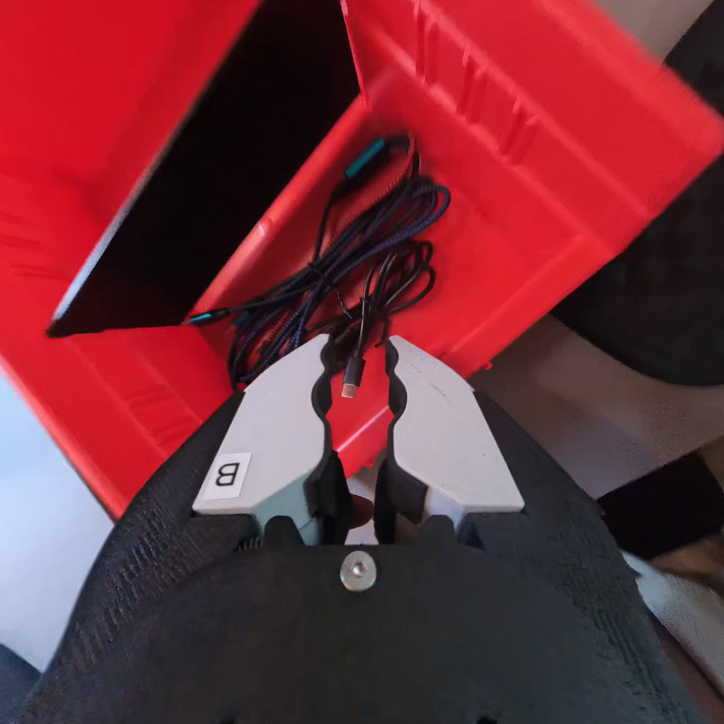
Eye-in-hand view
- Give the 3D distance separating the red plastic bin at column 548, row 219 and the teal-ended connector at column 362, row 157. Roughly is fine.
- roughly 0.10 metres
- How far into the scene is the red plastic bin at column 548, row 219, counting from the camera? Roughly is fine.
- roughly 0.12 metres
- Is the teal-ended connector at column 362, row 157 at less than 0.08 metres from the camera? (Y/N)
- N
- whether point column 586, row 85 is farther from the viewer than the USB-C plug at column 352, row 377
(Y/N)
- N
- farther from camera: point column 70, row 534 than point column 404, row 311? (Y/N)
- Y
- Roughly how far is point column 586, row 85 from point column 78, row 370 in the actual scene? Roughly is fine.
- roughly 0.22 metres
